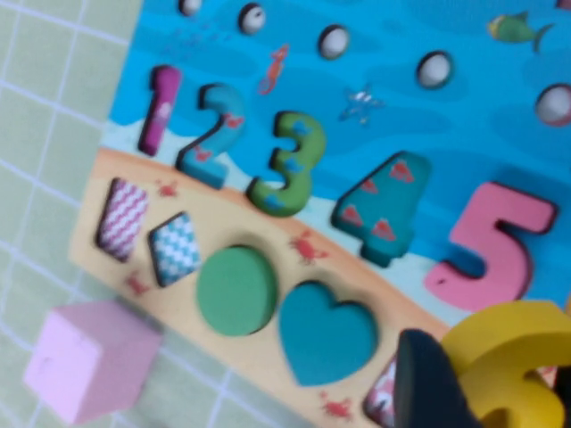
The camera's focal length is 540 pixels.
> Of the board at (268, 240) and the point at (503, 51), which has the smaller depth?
The point at (503, 51)
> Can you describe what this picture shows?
A colourful sea-themed puzzle board with number and shape pieces lies on a pale green tiled surface beside a pink block, with part of a dark and yellow object at the lower right.
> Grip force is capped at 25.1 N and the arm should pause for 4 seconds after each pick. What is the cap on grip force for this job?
25.1 N
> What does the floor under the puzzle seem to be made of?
Tiles, possibly ceramic
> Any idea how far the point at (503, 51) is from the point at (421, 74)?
Around 2.5 cm
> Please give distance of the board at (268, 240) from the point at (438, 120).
Around 7.4 cm
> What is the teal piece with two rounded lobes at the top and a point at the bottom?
A heart-shaped puzzle piece
